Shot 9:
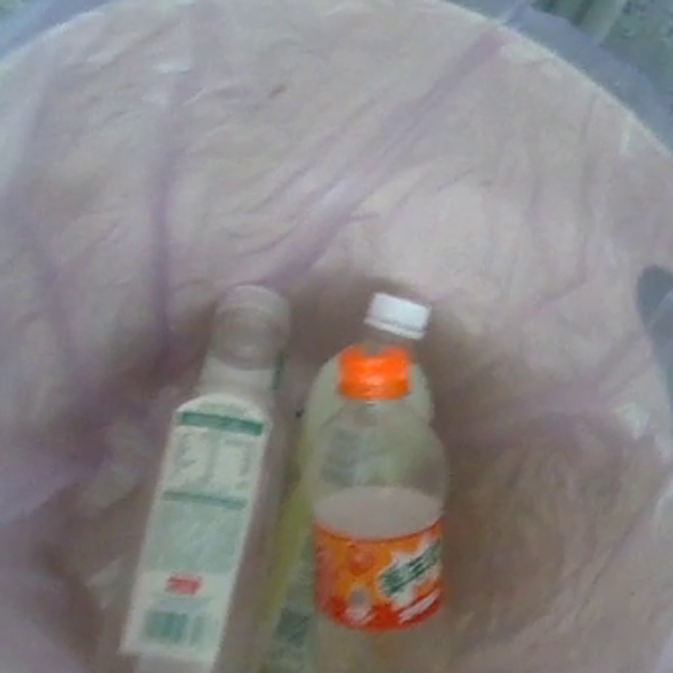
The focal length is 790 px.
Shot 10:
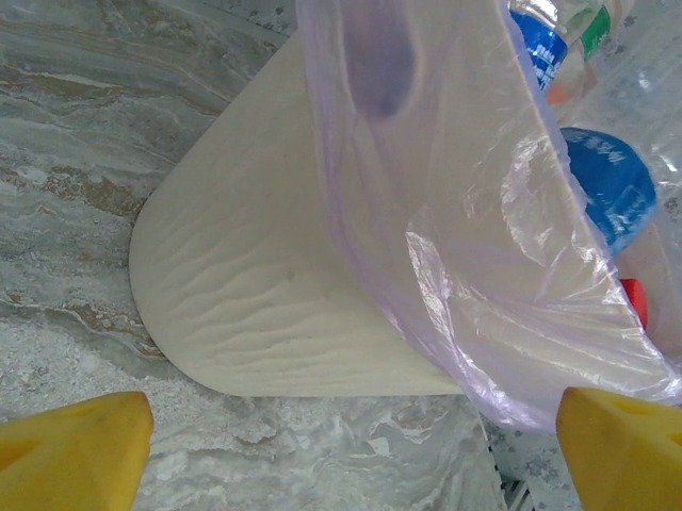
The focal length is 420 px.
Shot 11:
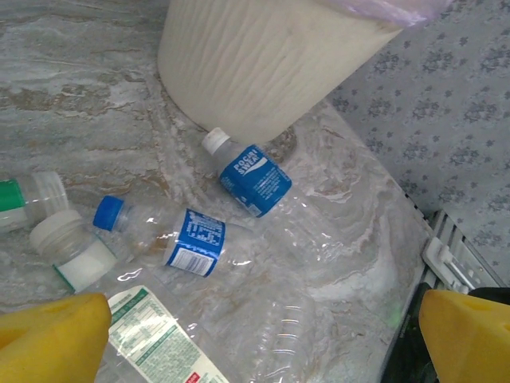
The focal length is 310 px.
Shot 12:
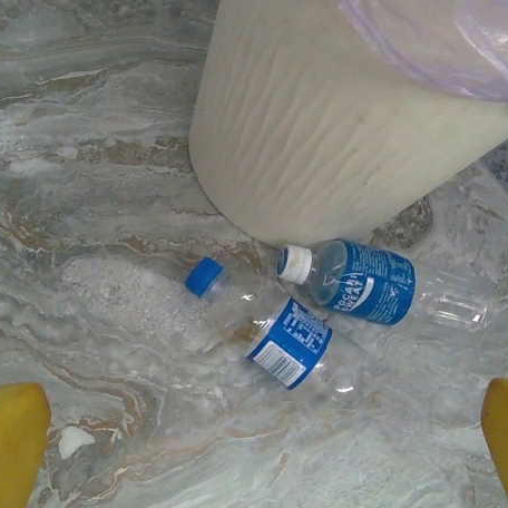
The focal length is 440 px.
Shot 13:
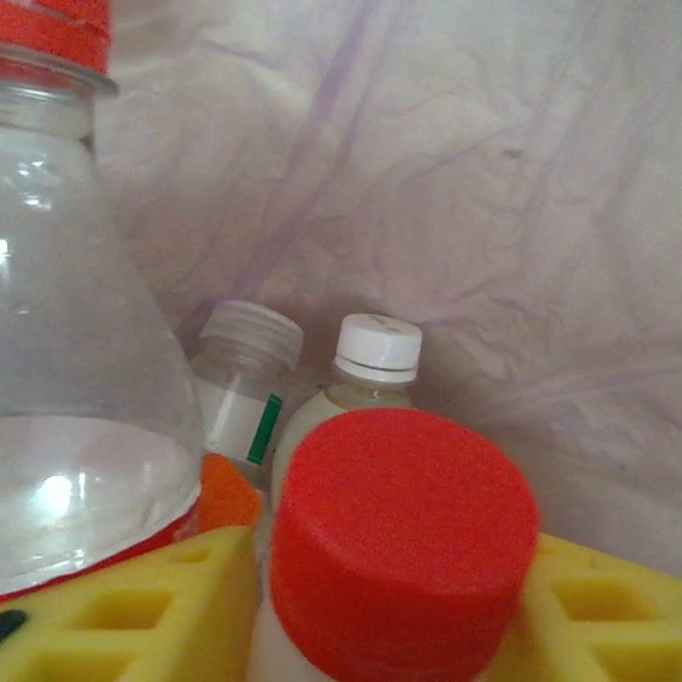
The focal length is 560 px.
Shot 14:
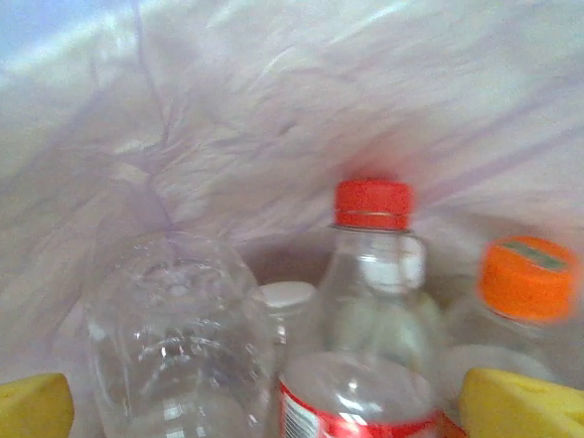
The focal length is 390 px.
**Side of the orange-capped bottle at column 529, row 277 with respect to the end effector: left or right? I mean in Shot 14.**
right

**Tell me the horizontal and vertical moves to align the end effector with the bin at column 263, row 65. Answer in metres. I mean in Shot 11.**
right by 0.000, then up by 0.052

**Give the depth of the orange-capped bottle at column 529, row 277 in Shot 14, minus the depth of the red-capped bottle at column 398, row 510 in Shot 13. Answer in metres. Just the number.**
0.070

